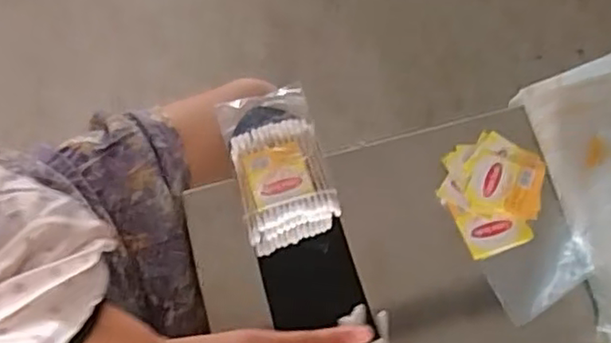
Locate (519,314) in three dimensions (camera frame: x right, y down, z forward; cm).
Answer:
(13.2, 8.9, 39.8)

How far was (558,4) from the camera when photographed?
1.27 m

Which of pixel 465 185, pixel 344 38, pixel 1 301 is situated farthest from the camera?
pixel 344 38

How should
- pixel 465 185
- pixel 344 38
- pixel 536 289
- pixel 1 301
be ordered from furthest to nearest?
pixel 344 38
pixel 465 185
pixel 536 289
pixel 1 301

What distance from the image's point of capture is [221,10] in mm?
1229

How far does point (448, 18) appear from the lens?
3.820 feet

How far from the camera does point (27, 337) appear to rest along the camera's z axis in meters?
0.29

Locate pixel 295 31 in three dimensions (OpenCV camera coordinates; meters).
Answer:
(-0.019, -0.262, 1.196)

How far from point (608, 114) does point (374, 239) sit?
7.33 inches

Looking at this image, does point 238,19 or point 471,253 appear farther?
point 238,19

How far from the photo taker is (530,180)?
1.441 ft

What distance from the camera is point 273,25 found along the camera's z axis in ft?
3.94

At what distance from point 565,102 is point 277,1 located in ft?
2.72

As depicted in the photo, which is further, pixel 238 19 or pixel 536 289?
pixel 238 19

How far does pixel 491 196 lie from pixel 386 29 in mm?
794

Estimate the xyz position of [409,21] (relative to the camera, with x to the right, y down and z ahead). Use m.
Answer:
(0.190, -0.275, 1.176)

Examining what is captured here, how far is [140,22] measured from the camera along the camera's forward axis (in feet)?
4.19

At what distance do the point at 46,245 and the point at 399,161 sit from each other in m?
0.24

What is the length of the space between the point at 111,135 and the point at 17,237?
0.16 m

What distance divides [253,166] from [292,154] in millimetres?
28

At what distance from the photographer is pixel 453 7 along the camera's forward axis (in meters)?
1.17

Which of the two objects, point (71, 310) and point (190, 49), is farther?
point (190, 49)

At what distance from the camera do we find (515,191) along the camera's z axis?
43.5 cm
